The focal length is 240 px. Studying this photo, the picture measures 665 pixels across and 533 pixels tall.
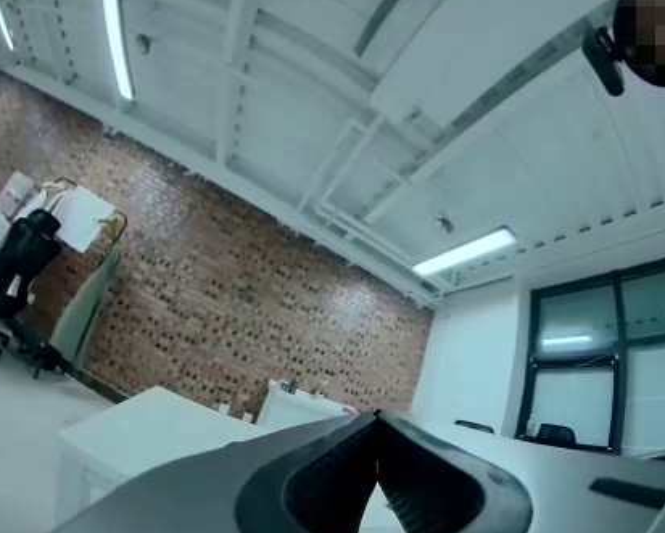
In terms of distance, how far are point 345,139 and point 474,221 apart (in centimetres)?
146.8

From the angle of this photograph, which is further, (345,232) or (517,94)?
(345,232)

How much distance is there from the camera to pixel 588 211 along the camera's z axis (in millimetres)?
1430

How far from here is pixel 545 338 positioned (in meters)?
1.89

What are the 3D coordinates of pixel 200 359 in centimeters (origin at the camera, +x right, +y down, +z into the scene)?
(-126.6, 84.8, 210.4)

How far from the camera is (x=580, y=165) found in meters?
1.22

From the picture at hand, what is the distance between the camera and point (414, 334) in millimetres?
3026

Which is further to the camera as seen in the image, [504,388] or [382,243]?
[382,243]

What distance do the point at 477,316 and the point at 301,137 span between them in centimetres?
269.8

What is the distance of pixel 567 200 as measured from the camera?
58.46 inches

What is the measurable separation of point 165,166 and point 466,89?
2.97 metres

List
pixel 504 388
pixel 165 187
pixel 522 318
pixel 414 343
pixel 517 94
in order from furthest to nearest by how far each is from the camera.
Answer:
pixel 414 343
pixel 165 187
pixel 522 318
pixel 504 388
pixel 517 94

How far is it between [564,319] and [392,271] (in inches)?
82.35

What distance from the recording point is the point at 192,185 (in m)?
2.56

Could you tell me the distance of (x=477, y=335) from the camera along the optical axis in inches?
92.86

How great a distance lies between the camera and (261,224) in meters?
2.73

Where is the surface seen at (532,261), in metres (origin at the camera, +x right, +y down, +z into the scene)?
(2.077, -0.097, 2.067)

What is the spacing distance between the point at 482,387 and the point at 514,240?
1466mm

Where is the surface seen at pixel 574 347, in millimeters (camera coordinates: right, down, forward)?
(2273, 724, 1568)

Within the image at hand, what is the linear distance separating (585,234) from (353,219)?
7.688ft

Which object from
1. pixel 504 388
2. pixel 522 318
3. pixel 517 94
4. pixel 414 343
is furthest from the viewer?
pixel 414 343

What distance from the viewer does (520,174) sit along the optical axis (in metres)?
1.57
